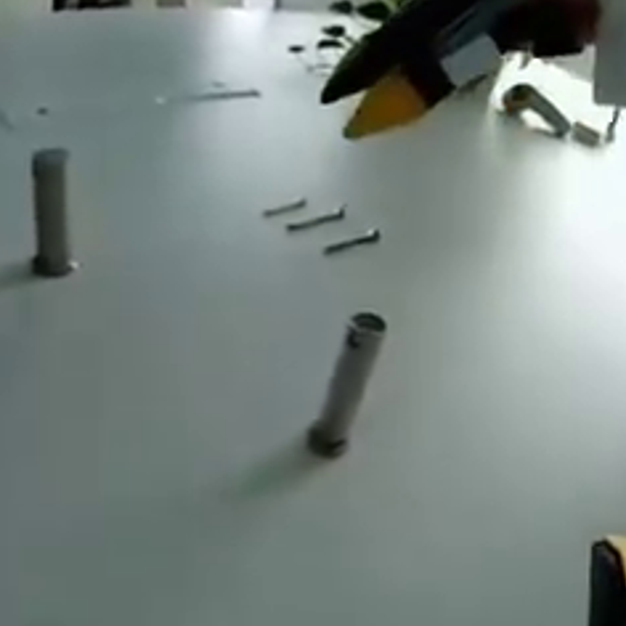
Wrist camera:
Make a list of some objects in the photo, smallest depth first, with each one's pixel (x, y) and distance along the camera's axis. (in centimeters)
gray metal cylinder: [364, 338]; 18.9 cm
gray metal cylinder: [49, 165]; 25.1 cm

